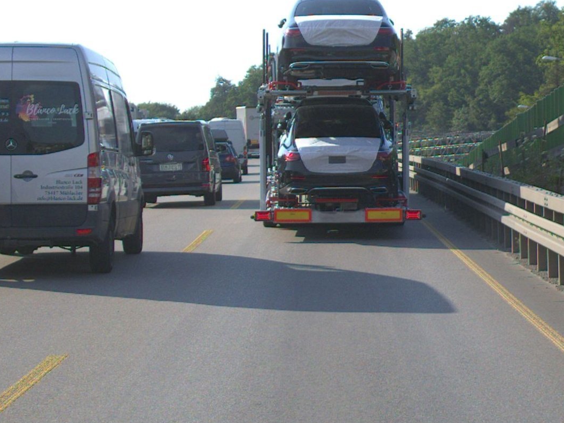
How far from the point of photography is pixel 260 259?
2362 centimetres

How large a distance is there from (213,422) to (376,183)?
17.0 meters

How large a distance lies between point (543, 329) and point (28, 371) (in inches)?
190

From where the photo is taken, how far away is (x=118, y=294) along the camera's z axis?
1845 centimetres

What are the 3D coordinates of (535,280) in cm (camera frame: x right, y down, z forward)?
(285, 77, 2048)

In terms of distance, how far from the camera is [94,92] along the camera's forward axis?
64.8 feet

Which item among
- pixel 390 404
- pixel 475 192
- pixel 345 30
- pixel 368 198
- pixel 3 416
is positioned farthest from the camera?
pixel 475 192

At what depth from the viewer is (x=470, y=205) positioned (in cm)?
3625

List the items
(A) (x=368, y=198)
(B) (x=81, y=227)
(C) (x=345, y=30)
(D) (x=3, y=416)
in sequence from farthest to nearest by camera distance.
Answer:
(A) (x=368, y=198) → (C) (x=345, y=30) → (B) (x=81, y=227) → (D) (x=3, y=416)

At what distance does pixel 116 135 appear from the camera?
20552 mm

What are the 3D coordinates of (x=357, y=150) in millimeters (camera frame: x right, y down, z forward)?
(1107, -887, 26942)

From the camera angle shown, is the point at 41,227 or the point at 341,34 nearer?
the point at 41,227

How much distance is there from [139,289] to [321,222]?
8.06 m

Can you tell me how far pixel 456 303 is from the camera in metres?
17.7

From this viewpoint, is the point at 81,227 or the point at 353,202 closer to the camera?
the point at 81,227

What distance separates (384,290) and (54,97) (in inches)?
161

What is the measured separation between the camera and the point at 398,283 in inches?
786

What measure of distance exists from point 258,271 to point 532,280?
3.41 metres

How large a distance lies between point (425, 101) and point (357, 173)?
2.84 meters

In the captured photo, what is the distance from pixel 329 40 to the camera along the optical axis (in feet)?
88.3

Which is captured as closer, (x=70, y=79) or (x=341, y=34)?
(x=70, y=79)

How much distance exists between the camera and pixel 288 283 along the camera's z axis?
20.0 m

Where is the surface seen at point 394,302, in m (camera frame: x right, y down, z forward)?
(1.09, 0.88, 17.75)
